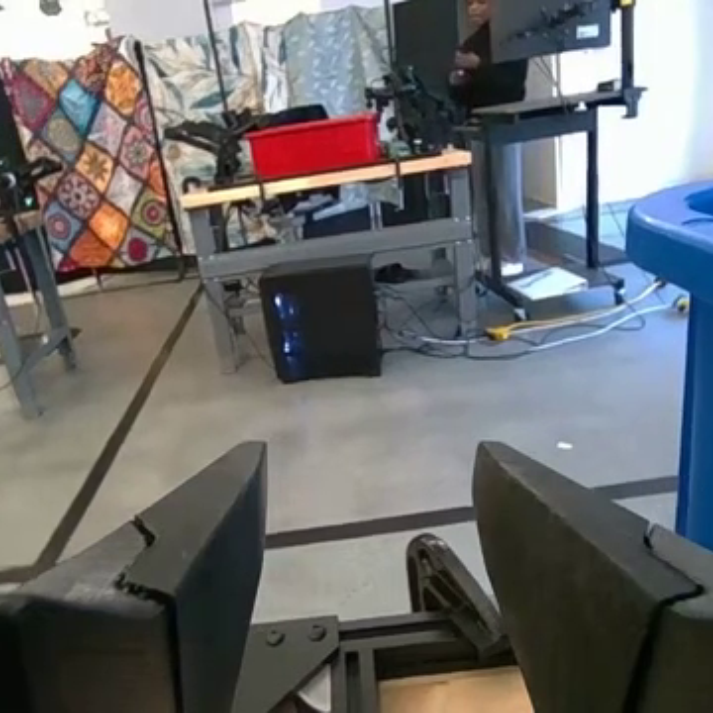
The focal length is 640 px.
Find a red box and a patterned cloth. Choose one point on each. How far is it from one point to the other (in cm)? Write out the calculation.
Red box: at (315, 147), depth ≈ 266.1 cm
Patterned cloth: at (82, 100), depth ≈ 464.2 cm
Difference across the image ≈ 198.4 cm
Depth difference = 464.2 - 266.1 = 198.1 cm
Total distance = √(difference across the image² + depth difference²) = √(198.4² + 198.1²) = 280.4 cm
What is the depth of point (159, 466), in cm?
227.5
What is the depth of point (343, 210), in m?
2.917
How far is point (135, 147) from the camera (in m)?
4.716
